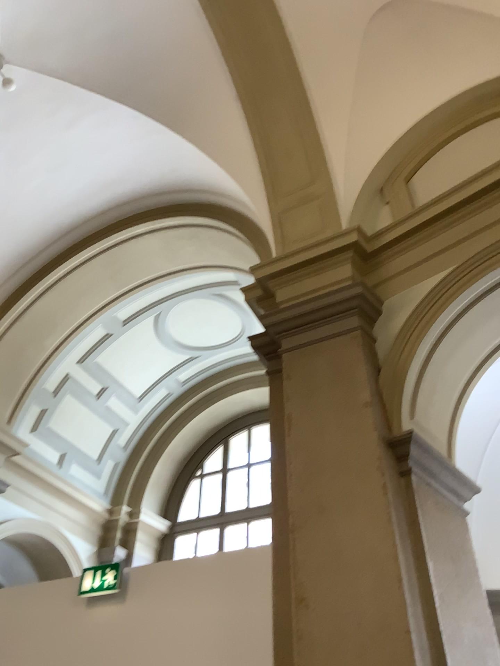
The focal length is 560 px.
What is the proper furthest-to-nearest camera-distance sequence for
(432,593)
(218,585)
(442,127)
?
(442,127)
(218,585)
(432,593)

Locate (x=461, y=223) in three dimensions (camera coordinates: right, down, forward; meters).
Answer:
(1.35, -0.69, 3.57)

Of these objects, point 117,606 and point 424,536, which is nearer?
point 424,536

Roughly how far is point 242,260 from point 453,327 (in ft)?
6.46

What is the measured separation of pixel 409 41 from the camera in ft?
13.8

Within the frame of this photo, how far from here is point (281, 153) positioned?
14.9ft

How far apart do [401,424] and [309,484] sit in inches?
26.2

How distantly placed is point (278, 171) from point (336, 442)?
8.01 feet

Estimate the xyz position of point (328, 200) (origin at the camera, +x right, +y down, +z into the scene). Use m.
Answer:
(0.59, -1.01, 4.27)

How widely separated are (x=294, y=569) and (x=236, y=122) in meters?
3.54

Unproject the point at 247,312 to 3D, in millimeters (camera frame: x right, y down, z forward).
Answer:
(-30, -157, 4520)

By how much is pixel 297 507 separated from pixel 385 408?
2.51ft

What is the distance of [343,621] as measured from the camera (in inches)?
98.0

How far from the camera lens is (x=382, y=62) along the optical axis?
170 inches

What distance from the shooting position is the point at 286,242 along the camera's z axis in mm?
4391

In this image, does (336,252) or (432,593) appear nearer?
(432,593)

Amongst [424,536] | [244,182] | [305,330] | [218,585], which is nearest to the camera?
[424,536]

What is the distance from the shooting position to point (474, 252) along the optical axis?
3.39 meters

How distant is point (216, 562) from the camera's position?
4.02 metres

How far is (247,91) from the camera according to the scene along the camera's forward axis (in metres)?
4.62

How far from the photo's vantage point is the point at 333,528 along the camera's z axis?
277 cm

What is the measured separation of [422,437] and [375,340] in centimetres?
70
